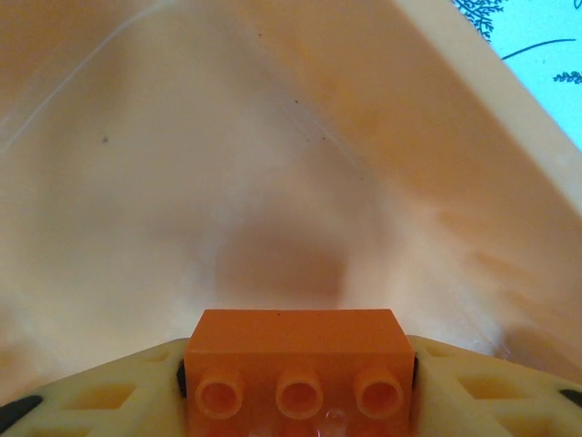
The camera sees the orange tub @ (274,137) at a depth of 0.112 metres.
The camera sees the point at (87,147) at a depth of 0.118 metres.
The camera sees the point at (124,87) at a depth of 0.115 metres.
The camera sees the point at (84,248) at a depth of 0.124 metres.
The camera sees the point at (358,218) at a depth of 0.113 metres.
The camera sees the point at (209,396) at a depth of 0.073 metres.
